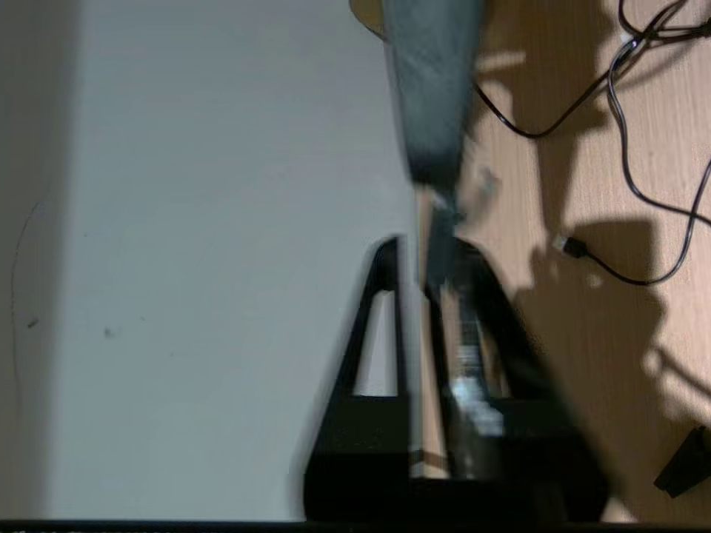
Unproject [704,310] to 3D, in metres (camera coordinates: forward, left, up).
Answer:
(0.367, -0.280, -0.035)

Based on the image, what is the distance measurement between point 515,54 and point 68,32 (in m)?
0.43

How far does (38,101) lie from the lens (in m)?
0.36

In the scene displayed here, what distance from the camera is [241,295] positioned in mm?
447

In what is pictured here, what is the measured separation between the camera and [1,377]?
1.074ft

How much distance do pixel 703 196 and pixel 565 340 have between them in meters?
0.17

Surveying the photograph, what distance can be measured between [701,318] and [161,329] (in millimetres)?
434

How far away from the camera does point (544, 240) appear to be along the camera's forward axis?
484mm

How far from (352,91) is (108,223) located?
321 millimetres

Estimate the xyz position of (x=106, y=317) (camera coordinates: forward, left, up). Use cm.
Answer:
(37.3, 18.6, -3.9)

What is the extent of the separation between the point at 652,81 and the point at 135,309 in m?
0.48

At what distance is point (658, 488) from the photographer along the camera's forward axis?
379 mm

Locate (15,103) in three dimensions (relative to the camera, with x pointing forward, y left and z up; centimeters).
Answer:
(35.3, 23.7, 11.4)

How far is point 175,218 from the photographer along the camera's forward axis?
1.372 feet

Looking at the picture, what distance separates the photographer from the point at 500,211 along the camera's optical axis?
529mm

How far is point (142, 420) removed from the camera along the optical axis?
0.38 meters

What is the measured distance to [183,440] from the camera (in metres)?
0.40

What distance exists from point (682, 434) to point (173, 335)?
1.381ft

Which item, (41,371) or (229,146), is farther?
(229,146)

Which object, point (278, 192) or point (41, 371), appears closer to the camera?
point (41, 371)
